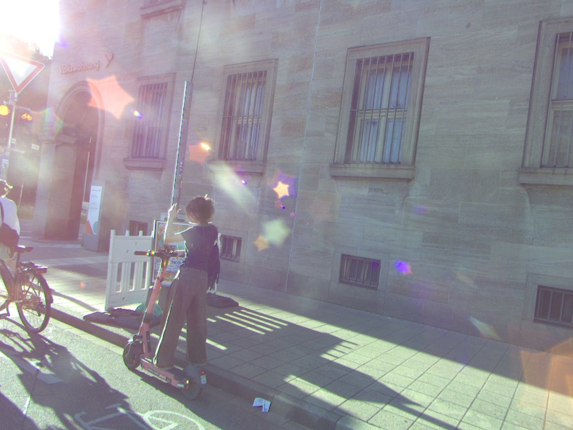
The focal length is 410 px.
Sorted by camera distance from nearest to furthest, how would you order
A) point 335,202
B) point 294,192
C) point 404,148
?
point 404,148 < point 335,202 < point 294,192

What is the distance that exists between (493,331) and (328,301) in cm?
296

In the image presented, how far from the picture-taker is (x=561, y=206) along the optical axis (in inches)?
221

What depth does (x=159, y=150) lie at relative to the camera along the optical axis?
11.1 m

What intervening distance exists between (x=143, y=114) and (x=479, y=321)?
9.95 m

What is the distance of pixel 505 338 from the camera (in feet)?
19.2

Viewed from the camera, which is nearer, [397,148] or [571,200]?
[571,200]

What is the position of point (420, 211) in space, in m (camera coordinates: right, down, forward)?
(2.30, -0.06, 6.85)

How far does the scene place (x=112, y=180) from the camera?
40.5ft

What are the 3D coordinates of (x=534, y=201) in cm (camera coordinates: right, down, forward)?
(372, -20, 584)

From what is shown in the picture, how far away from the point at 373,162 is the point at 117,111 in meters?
8.23

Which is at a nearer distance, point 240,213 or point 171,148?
point 240,213

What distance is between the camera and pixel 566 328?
548 cm

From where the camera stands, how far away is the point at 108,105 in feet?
42.0

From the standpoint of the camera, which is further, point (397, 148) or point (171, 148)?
point (171, 148)

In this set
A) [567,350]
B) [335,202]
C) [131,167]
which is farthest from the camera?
[131,167]

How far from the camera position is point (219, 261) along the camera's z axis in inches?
163

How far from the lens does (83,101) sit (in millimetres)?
14418

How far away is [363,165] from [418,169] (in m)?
1.21

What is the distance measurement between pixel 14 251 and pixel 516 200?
676cm

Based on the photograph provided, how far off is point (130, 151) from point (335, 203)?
677 cm

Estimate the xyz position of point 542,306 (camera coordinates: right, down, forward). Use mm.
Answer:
(3810, 1309, 5725)

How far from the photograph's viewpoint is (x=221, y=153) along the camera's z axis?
986 cm
